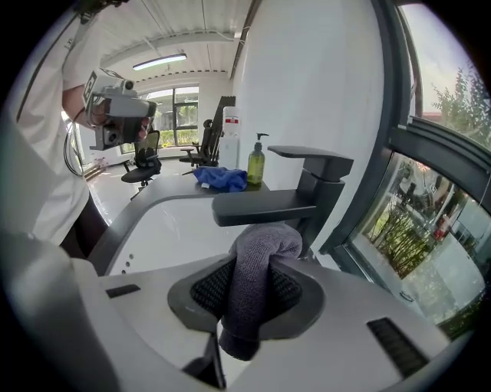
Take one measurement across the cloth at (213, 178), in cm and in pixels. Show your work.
Physical size ≈ 19.5 cm
Edge pixels: (195, 176), (246, 182)
Apparent size = sqrt((246 - 195)^2 + (182 - 176)^2) = 51 px
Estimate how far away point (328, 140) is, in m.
0.254
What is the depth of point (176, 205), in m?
0.313
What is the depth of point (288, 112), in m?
0.421
